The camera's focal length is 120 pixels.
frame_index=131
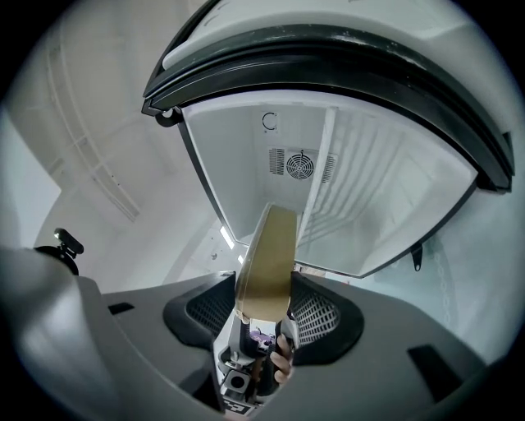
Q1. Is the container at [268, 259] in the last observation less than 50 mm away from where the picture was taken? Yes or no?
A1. No.

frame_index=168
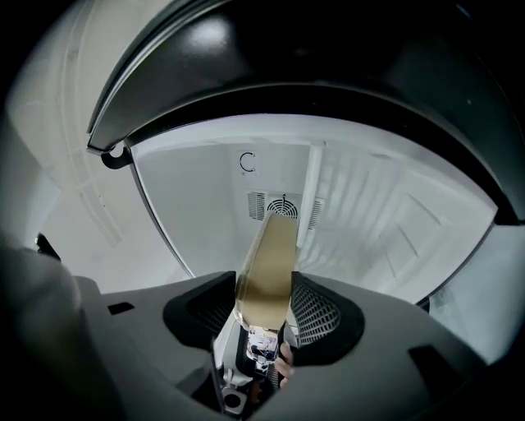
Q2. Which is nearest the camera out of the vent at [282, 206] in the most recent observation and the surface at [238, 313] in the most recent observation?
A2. The surface at [238, 313] in the most recent observation.

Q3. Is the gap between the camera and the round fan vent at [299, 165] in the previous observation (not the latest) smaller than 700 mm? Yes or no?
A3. Yes.

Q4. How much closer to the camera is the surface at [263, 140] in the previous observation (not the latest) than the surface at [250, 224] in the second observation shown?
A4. 54 mm.

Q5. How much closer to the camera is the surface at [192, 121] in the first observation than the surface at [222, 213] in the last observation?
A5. 152 mm.

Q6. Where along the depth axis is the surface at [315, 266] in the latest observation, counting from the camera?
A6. ~366 mm.

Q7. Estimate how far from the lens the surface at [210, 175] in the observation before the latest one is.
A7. ~216 mm.

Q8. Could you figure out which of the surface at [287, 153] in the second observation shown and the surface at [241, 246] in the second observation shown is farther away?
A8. The surface at [241, 246] in the second observation shown.

